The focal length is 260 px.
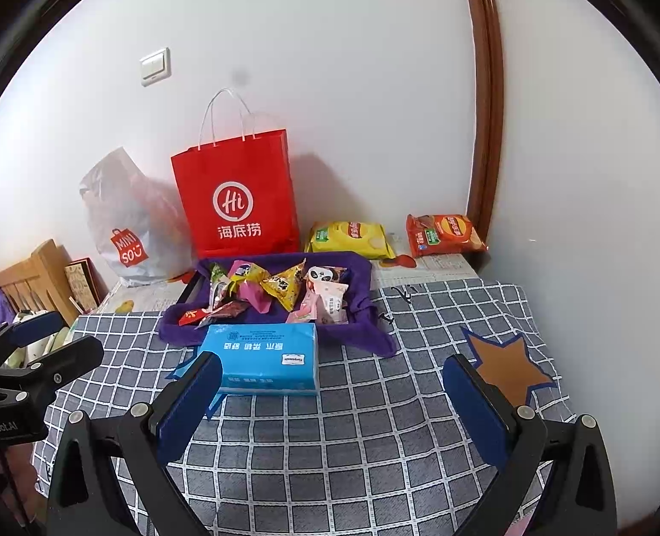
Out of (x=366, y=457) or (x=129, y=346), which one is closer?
(x=366, y=457)

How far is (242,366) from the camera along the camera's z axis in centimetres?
28.4

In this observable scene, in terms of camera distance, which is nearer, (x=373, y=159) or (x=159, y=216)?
(x=159, y=216)

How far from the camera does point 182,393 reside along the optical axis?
0.07 meters

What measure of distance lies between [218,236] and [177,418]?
507mm

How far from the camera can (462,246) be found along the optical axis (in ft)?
1.85

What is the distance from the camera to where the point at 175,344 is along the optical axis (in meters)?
0.37

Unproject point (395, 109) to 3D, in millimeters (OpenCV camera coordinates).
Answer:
(148, -366, 512)

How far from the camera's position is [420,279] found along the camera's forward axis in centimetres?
50.1

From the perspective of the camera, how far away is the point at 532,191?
417mm

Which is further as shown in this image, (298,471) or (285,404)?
(285,404)

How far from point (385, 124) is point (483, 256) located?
440 millimetres

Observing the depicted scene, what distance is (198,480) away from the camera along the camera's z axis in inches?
7.74

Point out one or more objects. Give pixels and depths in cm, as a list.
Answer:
- brown star (511,365): 30.3 cm

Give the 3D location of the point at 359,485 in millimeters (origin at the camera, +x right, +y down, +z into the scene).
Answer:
(31, 227, 203)

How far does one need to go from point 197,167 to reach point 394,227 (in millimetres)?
494

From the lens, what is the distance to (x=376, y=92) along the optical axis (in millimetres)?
488

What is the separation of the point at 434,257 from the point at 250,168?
0.43 meters
